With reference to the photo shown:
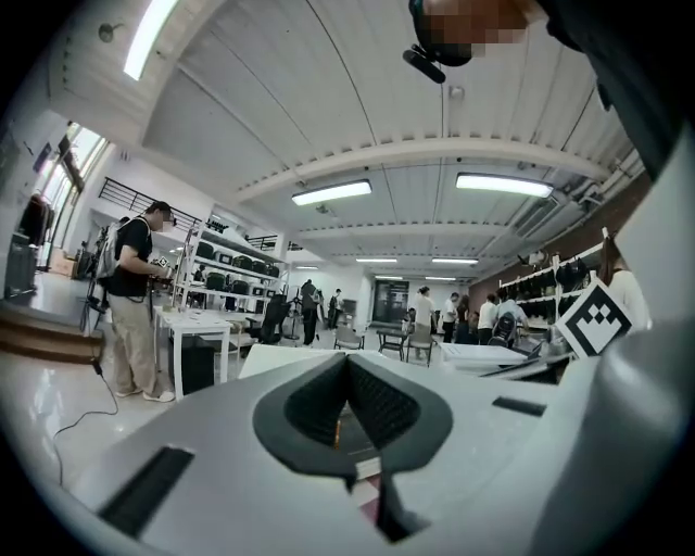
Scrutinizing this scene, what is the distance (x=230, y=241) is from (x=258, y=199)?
3.725 ft

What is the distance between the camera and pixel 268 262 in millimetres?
3382

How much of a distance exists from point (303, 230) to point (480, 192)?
12.727ft

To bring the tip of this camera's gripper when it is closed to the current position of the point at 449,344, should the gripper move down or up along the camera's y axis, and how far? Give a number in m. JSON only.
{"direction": "down", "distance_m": 0.714}

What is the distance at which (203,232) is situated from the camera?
183.1cm

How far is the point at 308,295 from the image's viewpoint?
11.475 feet

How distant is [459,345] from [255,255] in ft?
11.584

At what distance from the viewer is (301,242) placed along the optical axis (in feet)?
14.422

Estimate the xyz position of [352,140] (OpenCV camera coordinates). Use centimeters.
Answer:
(7.2, -151.2, 151.0)

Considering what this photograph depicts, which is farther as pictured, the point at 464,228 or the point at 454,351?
the point at 464,228

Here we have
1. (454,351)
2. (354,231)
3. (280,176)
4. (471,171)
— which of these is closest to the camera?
(454,351)

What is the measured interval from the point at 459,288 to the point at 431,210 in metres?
3.479

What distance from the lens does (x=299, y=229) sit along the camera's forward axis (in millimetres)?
4127

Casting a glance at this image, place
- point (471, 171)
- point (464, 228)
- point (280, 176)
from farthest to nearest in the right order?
point (464, 228) > point (280, 176) > point (471, 171)

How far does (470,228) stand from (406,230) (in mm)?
1324

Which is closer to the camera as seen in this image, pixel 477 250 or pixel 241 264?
pixel 241 264

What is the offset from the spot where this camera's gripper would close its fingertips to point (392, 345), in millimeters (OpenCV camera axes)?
(989, 1434, 3162)

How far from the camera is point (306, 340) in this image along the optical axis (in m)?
3.459

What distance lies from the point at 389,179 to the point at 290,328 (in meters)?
4.111

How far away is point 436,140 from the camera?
1276 mm

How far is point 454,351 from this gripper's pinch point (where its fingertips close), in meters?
1.766

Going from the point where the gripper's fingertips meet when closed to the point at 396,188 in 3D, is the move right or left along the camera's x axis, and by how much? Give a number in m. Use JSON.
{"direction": "right", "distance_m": 0.757}

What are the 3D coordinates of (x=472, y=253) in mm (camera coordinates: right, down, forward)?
(3662, -662, 4009)

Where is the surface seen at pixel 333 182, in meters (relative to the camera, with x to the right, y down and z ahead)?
(-0.181, -1.416, 2.273)

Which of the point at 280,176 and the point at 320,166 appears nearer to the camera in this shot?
the point at 320,166

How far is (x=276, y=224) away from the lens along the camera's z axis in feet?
11.620

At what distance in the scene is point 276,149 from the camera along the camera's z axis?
165.8cm
